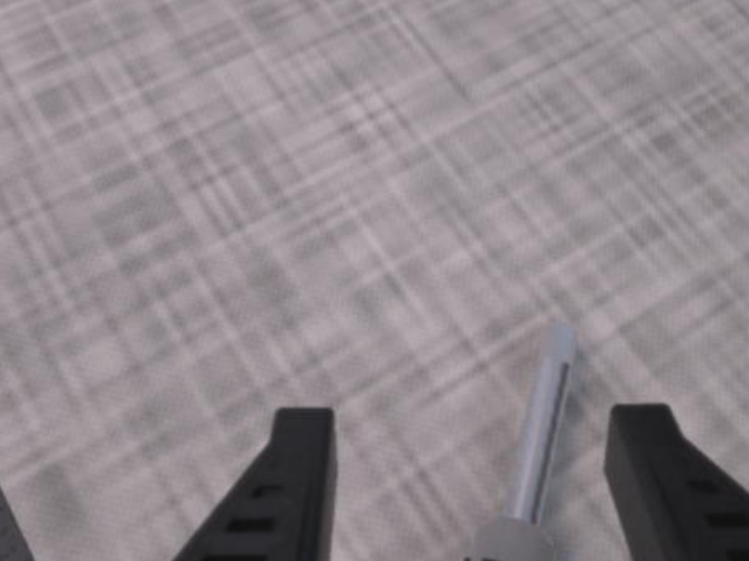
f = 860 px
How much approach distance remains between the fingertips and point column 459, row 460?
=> About 0.059 m
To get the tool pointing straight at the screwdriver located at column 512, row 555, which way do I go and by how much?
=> 0.013 m right, 0.054 m down
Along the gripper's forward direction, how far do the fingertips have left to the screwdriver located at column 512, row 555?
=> About 0.030 m
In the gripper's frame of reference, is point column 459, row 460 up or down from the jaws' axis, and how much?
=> 0.054 m down
